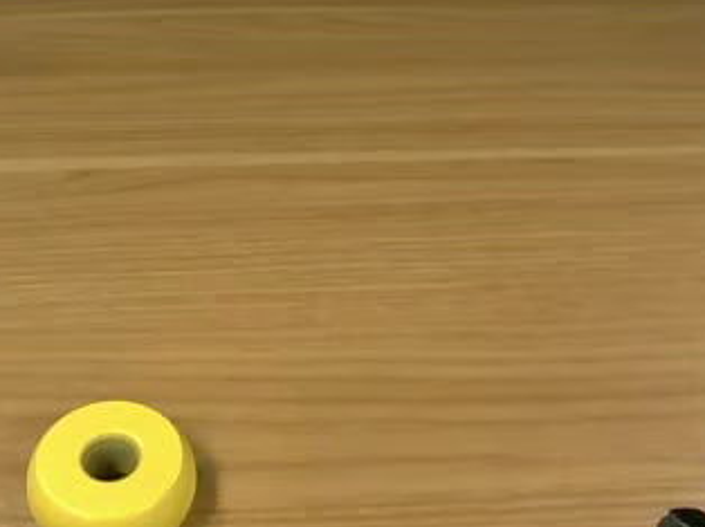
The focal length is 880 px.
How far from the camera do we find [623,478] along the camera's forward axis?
0.288m

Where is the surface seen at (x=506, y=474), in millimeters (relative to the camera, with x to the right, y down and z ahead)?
(47, 66, 283)

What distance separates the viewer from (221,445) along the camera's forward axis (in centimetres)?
27.8

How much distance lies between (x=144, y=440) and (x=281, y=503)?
0.151ft

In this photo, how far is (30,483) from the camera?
0.238m

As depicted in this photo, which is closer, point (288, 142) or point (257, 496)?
point (257, 496)

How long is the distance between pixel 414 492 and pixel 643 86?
31.5 cm

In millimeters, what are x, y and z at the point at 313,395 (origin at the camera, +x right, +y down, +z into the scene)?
(-14, 45, 299)

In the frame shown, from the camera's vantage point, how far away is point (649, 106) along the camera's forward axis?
483 millimetres

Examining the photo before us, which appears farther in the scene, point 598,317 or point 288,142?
point 288,142

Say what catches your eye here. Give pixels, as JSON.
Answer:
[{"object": "yellow ring", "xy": [66, 492]}]

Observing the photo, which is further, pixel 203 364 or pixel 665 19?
pixel 665 19

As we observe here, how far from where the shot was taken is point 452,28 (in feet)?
1.787

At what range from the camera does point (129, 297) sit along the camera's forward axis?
32.9 centimetres

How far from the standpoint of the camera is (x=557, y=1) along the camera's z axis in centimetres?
58.8

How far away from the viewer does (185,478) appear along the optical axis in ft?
0.806

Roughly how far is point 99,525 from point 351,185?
213mm

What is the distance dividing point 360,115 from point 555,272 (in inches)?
5.49
